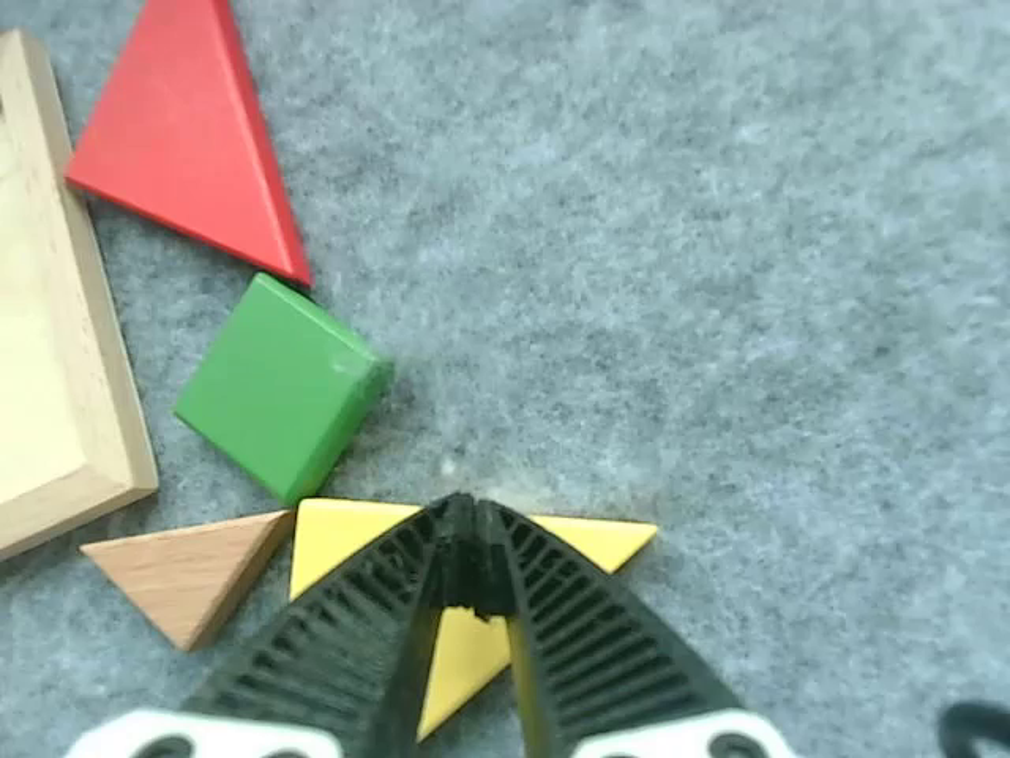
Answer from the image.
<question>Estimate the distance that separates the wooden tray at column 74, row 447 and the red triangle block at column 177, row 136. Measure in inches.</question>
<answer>2.9 inches</answer>
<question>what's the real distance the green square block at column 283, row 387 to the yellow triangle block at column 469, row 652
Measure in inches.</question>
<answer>2.5 inches</answer>
